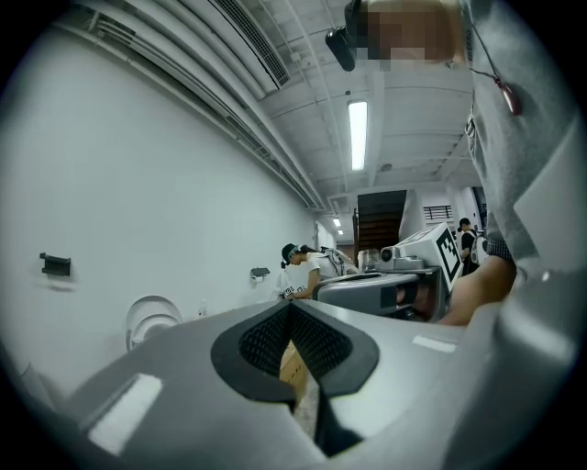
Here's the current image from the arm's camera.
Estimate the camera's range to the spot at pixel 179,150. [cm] 84.0 centimetres
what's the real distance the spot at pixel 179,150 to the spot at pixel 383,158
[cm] 269.9 centimetres
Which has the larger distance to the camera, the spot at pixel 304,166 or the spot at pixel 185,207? the spot at pixel 304,166
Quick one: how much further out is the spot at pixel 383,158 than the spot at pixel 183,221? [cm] 98.3 centimetres
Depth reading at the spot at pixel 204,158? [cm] 107.0 centimetres
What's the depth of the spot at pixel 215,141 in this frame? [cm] 117.5 centimetres
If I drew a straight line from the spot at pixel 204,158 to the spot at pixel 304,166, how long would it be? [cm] 171.6 centimetres
